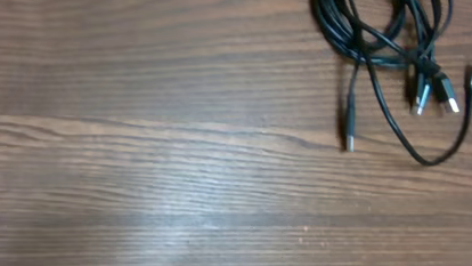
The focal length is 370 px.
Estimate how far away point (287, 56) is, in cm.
32.8
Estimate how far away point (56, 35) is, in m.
0.28
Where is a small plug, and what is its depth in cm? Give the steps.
Position in the image: (442, 82)
Edges: (439, 74), (450, 112)
Span in pixels = √((450 - 439)² + (112 - 74)²) = 40 px
Actual span ≈ 3.8 cm
Depth = focal length · actual span / span in pixels = 370 · 3.8 / 40 = 35.1 cm
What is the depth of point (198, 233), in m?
0.29
